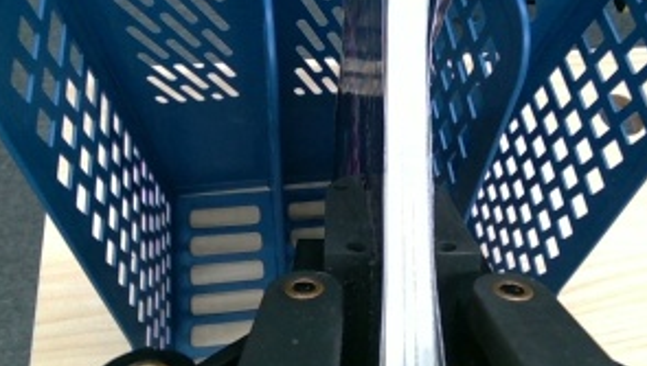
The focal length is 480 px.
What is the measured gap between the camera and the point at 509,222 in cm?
33.8

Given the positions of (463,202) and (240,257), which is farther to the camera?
(240,257)

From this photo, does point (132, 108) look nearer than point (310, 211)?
Yes

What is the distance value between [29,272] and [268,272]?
0.829 meters

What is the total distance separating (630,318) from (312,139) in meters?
0.312

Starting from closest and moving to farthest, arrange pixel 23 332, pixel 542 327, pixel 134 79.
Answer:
pixel 542 327 < pixel 134 79 < pixel 23 332

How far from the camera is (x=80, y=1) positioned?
0.212 m

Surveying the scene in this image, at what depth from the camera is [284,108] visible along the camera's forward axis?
0.313 m

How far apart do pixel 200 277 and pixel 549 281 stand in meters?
0.256

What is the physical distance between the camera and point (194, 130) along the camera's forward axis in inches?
12.72

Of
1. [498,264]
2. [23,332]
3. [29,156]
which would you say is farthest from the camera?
[23,332]

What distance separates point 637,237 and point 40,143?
0.470 m

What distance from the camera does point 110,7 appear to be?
22.0 centimetres

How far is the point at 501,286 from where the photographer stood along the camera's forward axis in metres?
0.075

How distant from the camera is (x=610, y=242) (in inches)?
16.59

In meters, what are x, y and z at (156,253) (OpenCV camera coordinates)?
(-0.111, 0.047, 0.322)

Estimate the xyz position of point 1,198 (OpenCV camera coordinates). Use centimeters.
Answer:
(-69.5, 3.4, 104.8)

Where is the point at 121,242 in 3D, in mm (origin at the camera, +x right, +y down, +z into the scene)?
(-104, 31, 249)

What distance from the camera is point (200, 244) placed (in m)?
0.392

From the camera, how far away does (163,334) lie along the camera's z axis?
12.70 inches

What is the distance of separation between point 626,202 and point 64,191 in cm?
24.9

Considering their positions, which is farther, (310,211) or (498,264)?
(310,211)

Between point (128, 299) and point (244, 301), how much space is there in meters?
0.134
